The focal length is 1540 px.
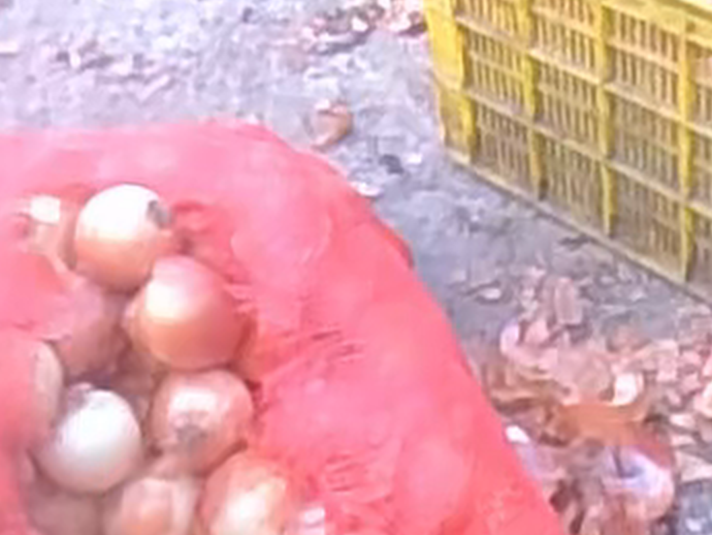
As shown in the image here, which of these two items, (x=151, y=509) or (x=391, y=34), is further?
(x=391, y=34)

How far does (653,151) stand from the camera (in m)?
1.18

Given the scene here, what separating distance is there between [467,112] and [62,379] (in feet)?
1.66

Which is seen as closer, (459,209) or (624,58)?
(624,58)

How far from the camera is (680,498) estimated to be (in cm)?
104.9

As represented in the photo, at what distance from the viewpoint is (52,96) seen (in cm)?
156.6

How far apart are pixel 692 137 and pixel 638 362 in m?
0.17

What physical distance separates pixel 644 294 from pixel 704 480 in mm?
209

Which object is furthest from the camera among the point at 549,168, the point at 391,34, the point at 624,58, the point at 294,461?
the point at 391,34

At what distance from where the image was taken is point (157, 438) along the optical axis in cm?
98.0

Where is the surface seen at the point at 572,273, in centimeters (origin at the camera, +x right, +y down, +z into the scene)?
(17.7, 0.5, 125.7)

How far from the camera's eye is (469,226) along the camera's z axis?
4.360 ft

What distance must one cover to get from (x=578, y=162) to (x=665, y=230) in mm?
101

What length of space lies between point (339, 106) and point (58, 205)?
51.7cm

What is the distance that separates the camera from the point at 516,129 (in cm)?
130.0

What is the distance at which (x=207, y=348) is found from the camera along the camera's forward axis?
974mm

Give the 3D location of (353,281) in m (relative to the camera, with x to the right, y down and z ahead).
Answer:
(-0.001, 0.009, 0.981)

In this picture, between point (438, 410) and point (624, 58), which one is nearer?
point (438, 410)

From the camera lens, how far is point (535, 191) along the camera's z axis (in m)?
1.32

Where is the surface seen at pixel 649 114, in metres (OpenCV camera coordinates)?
(0.224, -0.116, 1.161)

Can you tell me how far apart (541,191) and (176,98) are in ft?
1.35

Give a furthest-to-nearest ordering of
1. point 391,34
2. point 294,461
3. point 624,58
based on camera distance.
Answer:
1. point 391,34
2. point 624,58
3. point 294,461

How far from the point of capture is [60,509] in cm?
96.2
